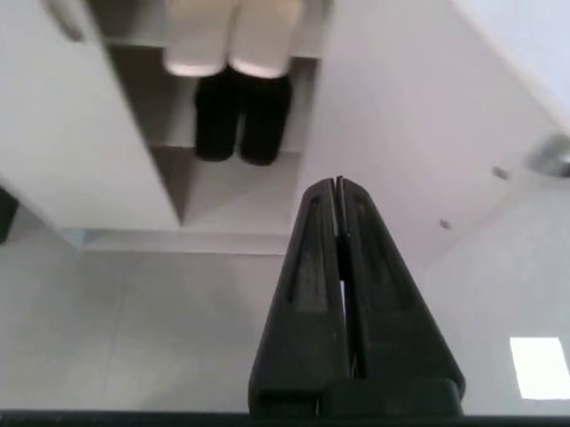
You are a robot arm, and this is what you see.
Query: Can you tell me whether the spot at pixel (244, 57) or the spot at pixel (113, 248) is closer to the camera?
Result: spot at pixel (244, 57)
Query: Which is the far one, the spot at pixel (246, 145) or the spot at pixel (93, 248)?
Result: spot at pixel (93, 248)
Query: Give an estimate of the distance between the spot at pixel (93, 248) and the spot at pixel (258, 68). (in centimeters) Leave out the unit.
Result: 75.8
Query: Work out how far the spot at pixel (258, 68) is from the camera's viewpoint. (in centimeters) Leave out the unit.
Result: 49.4
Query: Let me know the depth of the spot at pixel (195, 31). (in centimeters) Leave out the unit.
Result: 51.9
